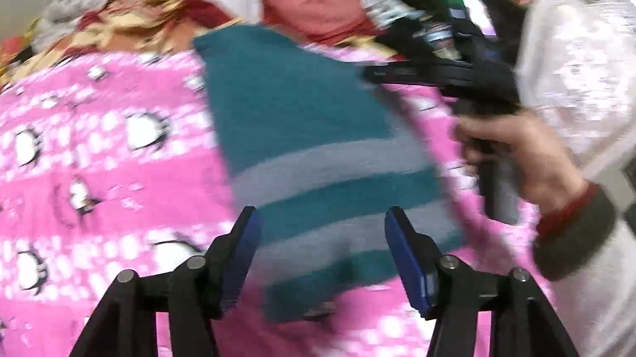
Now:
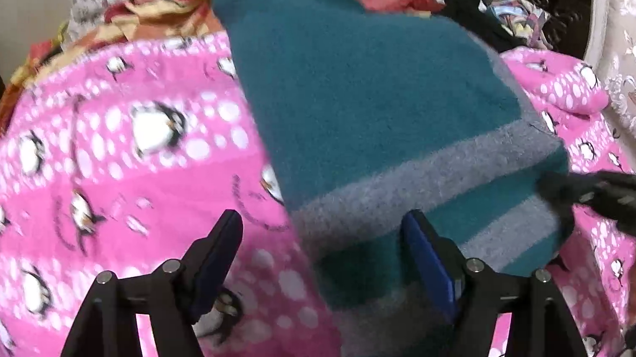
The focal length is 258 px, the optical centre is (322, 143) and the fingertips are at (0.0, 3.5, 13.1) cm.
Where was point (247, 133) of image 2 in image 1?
[216, 138]
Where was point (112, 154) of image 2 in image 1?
[108, 149]
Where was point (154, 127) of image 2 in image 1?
[145, 129]
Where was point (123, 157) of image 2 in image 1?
[117, 152]
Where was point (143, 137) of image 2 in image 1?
[135, 136]
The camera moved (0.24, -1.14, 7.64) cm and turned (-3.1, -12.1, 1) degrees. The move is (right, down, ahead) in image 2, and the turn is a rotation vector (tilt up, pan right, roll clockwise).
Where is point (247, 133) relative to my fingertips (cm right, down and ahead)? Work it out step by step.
In image 1: (216, 138)
Lens distortion: too large to triangulate
Depth ≈ 18.8 cm
Right of the camera ≈ -5.7 cm
Down from the camera ≈ -0.8 cm
Offset = (right, down, depth) - fingertips = (-5.7, -0.8, 18.8) - (0.0, 3.5, 13.1) = (-5.7, -4.3, 5.7) cm
Is that point where the fingertips would close? no
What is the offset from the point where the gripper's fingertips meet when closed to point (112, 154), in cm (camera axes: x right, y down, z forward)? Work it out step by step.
In image 1: (108, 149)
Lens distortion: too large to triangulate
Depth ≈ 16.0 cm
Right of the camera ≈ -17.3 cm
Down from the camera ≈ 0.9 cm
Offset = (right, down, depth) - fingertips = (-17.3, 0.9, 16.0) - (0.0, 3.5, 13.1) = (-17.3, -2.6, 2.9) cm
Is that point where the fingertips would close? no
